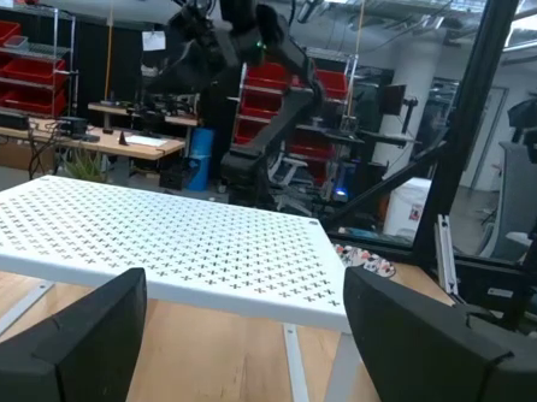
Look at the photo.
Is the gripper to the left of the white perforated board at (x=68, y=230) in the image? Return a boolean.
False
Project the fingertip-to-white perforated board at (x=68, y=230) vector onto the approach axis: how long is it?
17.9cm
